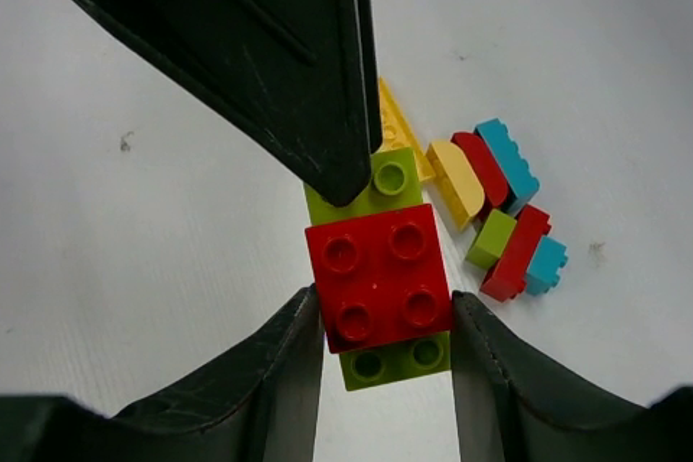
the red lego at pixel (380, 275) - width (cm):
3
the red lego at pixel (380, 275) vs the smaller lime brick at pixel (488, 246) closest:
red lego
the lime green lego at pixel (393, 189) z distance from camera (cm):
15
